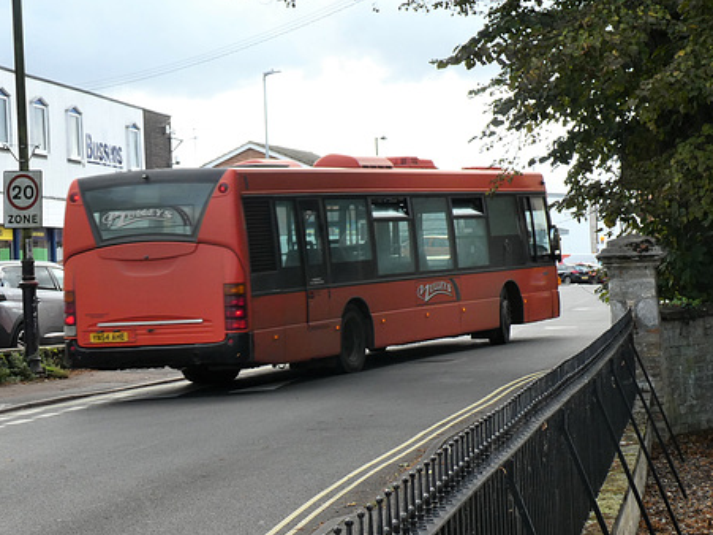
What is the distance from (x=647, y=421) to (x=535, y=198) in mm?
12483

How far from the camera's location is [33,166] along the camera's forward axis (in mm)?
41705

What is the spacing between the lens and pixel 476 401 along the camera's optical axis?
1519cm

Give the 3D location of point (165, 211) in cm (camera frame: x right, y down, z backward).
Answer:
(-250, -73, -1721)

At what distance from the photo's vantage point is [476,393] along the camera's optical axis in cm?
1604

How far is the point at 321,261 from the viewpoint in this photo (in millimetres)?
18942

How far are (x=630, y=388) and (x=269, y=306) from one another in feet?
21.6

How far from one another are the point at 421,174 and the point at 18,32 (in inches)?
269

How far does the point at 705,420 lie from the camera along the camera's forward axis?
15076 millimetres

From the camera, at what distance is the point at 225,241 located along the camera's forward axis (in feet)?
55.6

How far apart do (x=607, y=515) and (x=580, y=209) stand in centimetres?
844

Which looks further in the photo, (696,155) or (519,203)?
(519,203)

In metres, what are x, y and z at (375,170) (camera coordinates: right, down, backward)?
(0.30, -1.54, -20.84)

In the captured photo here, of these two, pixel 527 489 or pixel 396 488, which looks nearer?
pixel 396 488

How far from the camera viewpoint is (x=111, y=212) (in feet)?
57.4

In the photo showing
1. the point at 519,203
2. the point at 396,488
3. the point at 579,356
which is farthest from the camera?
the point at 519,203

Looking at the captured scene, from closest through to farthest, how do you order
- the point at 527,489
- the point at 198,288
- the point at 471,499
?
the point at 471,499, the point at 527,489, the point at 198,288

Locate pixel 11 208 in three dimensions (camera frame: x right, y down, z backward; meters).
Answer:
(-5.17, -0.89, -19.75)

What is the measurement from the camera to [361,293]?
782 inches

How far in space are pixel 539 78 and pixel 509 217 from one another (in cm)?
936

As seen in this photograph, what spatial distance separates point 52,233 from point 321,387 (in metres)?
29.1

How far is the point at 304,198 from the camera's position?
61.7 ft

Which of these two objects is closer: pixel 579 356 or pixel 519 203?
pixel 579 356
